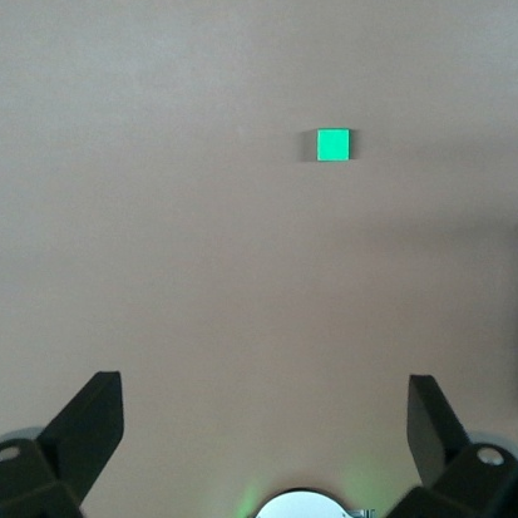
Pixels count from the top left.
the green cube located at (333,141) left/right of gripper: right
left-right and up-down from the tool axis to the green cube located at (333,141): 5 centimeters to the right / 12 centimeters up
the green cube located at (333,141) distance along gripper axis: 40 centimeters
